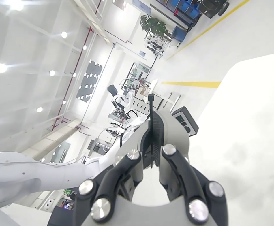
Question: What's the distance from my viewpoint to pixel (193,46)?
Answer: Somewhere near 3.486 meters.

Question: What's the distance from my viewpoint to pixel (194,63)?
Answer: Somewhere near 2.798 meters.

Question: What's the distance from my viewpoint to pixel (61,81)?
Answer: Somewhere near 6.516 meters.

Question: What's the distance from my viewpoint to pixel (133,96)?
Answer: Somewhere near 2.975 meters.

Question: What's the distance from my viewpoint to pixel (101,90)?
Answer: Somewhere near 6.935 meters.

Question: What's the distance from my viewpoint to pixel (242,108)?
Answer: Somewhere near 0.382 meters.

